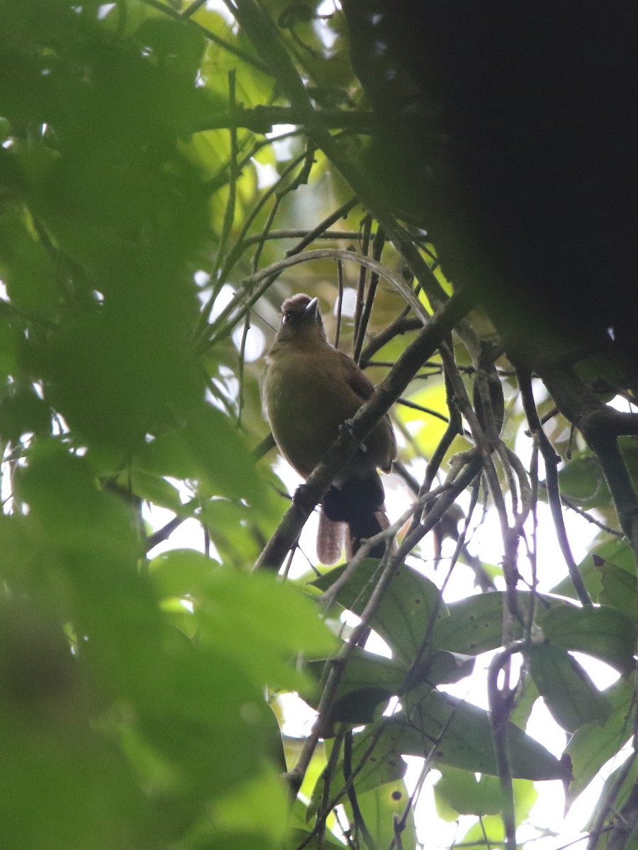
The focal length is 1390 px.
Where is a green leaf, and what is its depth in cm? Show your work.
Position in the image: (446, 742)
Edge pixels: (354, 737), (557, 759)
Size in pixels = √((557 - 354)² + (759 - 737)²) = 204 px
Real size ≈ 12.8 cm
Depth = focal length × real size / size in pixels = 1390 × 12.8 / 204 = 87.2 cm
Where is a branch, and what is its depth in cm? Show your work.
Position in the image: (284, 116)
Edge pixels: (191, 128), (373, 118)
Size in pixels = √((373 - 191)² + (128 - 118)²) = 182 px
Real size ≈ 11.7 cm
Depth = focal length × real size / size in pixels = 1390 × 11.7 / 182 = 89.4 cm
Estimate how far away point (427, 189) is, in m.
0.726
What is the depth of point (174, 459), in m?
0.637
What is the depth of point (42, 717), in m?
0.545
